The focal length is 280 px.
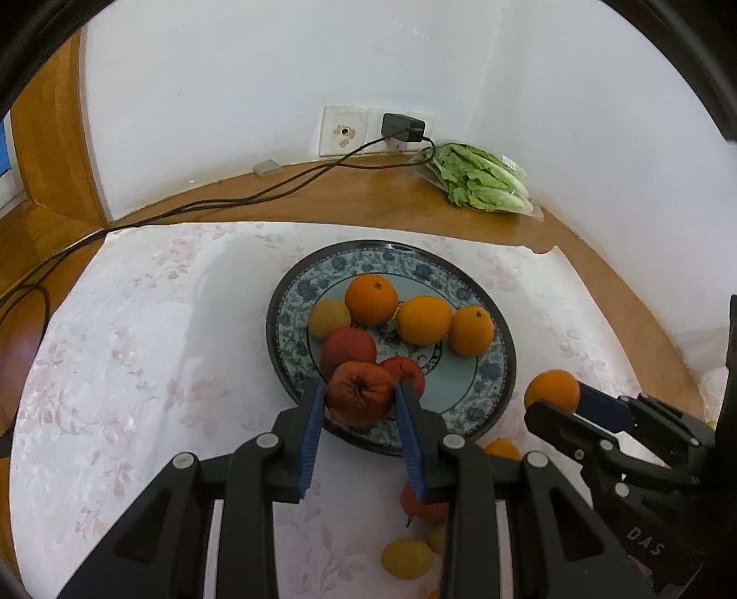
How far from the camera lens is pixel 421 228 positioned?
0.31 metres

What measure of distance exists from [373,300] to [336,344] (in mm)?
42

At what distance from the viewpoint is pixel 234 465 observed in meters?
0.07

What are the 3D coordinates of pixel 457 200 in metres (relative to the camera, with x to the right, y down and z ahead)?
(0.146, -0.165, 0.370)

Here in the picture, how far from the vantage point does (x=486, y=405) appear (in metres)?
0.16

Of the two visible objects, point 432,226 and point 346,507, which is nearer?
point 346,507

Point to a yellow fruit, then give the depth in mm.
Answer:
(328, 318), 169 mm

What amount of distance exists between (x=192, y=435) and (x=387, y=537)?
11.9cm

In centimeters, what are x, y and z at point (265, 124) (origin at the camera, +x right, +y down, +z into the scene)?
(-12.5, -25.9, 31.0)

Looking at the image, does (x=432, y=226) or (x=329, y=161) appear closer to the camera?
(x=432, y=226)

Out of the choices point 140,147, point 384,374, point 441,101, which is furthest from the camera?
point 441,101

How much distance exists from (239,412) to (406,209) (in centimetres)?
30.0

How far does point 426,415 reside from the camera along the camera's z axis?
0.302ft

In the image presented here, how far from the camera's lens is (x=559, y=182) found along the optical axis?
1.447 feet

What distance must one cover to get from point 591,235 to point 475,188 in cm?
32.5

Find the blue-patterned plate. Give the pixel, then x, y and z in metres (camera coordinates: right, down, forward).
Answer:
(500,369), at (0.101, 0.039, 0.179)

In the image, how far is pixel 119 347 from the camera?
0.15 metres

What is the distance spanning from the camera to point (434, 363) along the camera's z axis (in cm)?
18.4

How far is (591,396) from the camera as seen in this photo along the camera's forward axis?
0.12 metres

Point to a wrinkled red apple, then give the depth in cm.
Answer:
[359, 399], 11.3 cm
